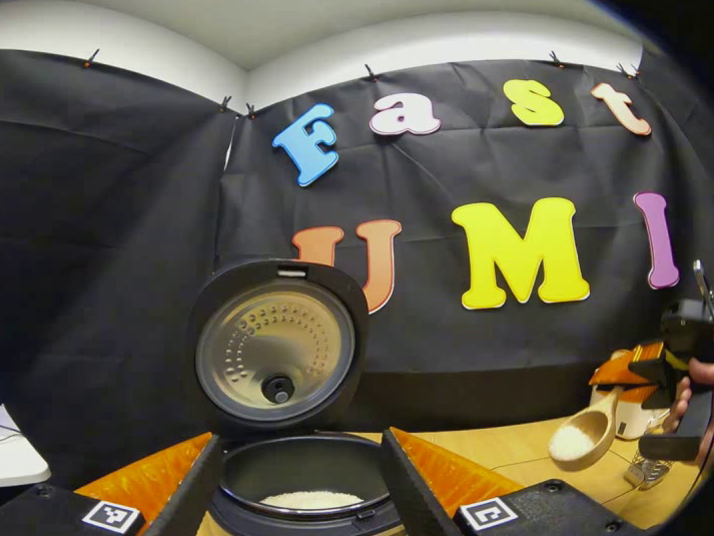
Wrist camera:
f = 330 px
Work out how far the surface at column 300, row 168 is from the surface at column 532, row 448. Tell me briefly.
Answer:
43 inches
Taking depth into account, what's the distance between the surface at column 274, row 109 and the wooden table near column 529, row 449? Tell me briefly.
Answer:
Estimated: 58 inches.
What's the depth of the wooden table near column 529, row 449 in this frame? Answer in a sentence.
Answer:
I'd say 19 inches.
distance camera the surface at column 405, row 390
Answer in a sentence.
Answer:
The camera is 28 inches from the surface at column 405, row 390.
How much more depth does the surface at column 274, row 109 have than the surface at column 532, row 448? Answer in a sentence.
Answer:
The surface at column 274, row 109 sits 25 inches further back.
